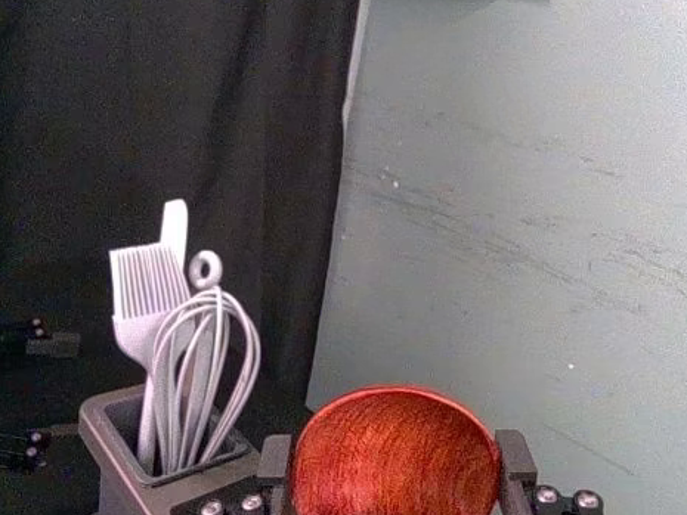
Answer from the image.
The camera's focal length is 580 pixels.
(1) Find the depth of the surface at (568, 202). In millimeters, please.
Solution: About 693 millimeters
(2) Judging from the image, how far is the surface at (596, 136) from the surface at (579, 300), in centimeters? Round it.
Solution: About 20 centimeters
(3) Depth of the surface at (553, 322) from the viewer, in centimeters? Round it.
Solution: About 73 centimeters
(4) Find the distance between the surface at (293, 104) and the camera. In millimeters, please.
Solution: About 879 millimeters
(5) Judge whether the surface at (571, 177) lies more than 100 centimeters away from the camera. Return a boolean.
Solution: False
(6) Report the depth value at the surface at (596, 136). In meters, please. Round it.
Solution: About 0.66 meters
